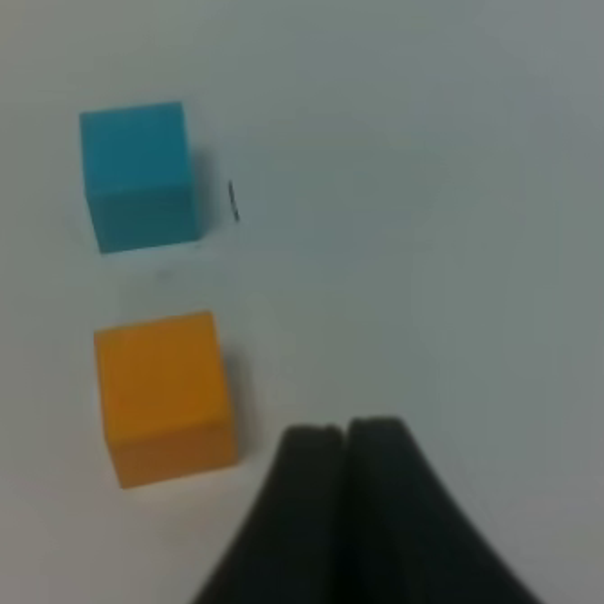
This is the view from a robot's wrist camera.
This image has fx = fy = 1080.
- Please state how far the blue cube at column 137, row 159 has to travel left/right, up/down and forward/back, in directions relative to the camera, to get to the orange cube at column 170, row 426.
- Right 1.9 cm, down 8.7 cm, back 6.3 cm.
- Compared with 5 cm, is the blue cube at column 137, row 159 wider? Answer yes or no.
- No.
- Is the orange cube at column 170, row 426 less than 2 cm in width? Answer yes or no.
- No.
